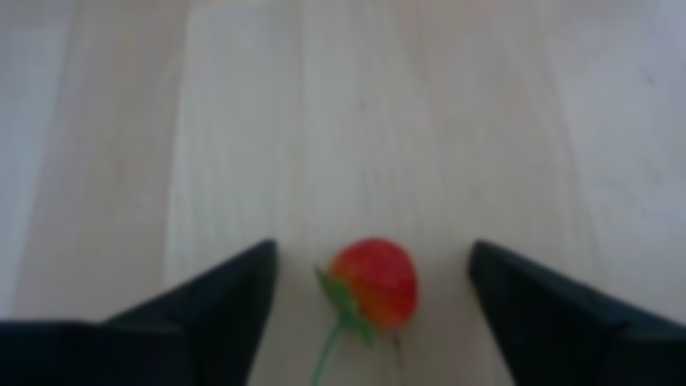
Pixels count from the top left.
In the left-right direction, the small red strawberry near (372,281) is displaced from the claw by 0.3 cm left.
